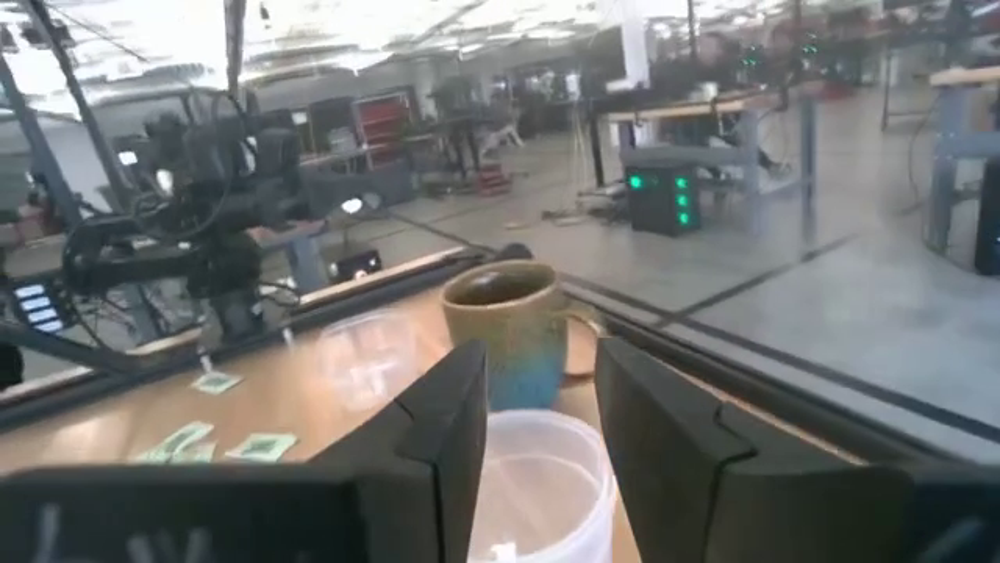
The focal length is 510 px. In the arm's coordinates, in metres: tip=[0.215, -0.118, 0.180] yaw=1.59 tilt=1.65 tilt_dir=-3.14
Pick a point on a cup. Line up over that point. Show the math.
Cup: at (525, 480)
Where the gripper would land: below the image
Error right in the image ≈ -0.022 m
Error up in the image ≈ 0.151 m
Image right, in the arm's axes = (cos(yaw), sin(yaw)) = (cos(1.59), sin(1.59)) = (-0.019, 1.000)
Image up, in the arm's axes = (-sin(yaw), cos(yaw)) = (-1.000, -0.019)
Move = error right · image right + error up · image up = -0.022 · (-0.019, 1.000) + 0.151 · (-1.000, -0.019) = (-0.151, -0.025) m
Target = tip + move = (0.215, -0.118) + (-0.151, -0.025) = (0.064, -0.143) m
Distance to move = √((-0.151)² + (-0.025)²) = 0.153 m
Lined up before the move (within 0.02 m)? 0.153 ≥ 0.02, so no
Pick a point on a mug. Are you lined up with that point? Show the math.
Mug: at (508, 332)
Where the gripper would land: below the image
Error right in the image ≈ -0.021 m
Error up in the image ≈ 0.257 m
Image right, in the arm's axes = (cos(yaw), sin(yaw)) = (cos(1.59), sin(1.59)) = (-0.019, 1.000)
Image up, in the arm's axes = (-sin(yaw), cos(yaw)) = (-1.000, -0.019)
Move = error right · image right + error up · image up = -0.021 · (-0.019, 1.000) + 0.257 · (-1.000, -0.019) = (-0.257, -0.026) m
Target = tip + move = (0.215, -0.118) + (-0.257, -0.026) = (-0.042, -0.144) m
Distance to move = √((-0.257)² + (-0.026)²) = 0.258 m
Lined up (within 0.02 m)? 0.258 ≥ 0.02, so no
